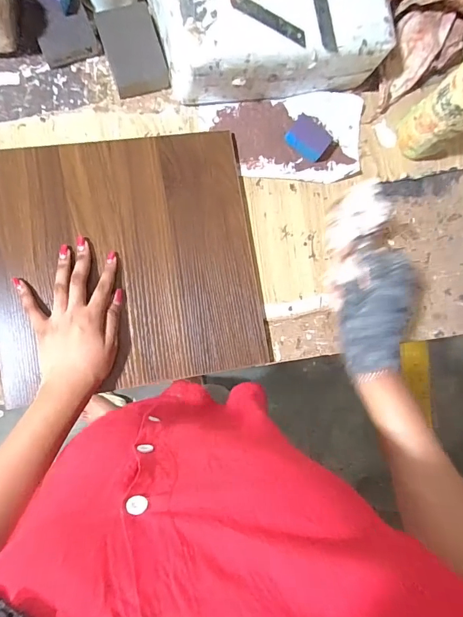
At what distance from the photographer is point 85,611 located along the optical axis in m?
0.163

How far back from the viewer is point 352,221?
0.470m

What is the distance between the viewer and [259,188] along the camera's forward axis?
54.9cm

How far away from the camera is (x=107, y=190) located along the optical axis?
49.4 centimetres

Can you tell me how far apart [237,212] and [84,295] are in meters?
0.228

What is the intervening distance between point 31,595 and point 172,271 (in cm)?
37.6

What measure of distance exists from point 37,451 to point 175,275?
258 mm

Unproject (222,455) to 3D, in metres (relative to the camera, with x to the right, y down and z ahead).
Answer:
(-0.007, 0.103, 0.263)

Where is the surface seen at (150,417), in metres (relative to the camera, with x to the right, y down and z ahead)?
(-0.082, 0.110, 0.379)

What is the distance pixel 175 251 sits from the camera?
50.3 centimetres

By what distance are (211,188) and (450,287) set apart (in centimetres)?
39.5

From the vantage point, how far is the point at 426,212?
0.607m

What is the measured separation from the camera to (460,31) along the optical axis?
1.933ft

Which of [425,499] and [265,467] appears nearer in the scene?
[265,467]

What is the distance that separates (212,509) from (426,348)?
154.4 cm

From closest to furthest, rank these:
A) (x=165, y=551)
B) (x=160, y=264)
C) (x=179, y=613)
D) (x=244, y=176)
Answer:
(x=179, y=613)
(x=165, y=551)
(x=160, y=264)
(x=244, y=176)

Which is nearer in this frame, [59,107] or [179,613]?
[179,613]

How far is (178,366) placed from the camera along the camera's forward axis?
0.490 metres

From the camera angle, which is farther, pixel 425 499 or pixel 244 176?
pixel 244 176

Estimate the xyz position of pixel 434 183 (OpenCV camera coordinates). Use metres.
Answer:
(0.307, -0.189, 0.613)

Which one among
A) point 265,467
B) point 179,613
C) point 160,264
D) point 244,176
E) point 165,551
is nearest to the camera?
point 179,613

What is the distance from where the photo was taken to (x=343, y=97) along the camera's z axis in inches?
22.83

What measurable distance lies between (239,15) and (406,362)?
142.3 centimetres
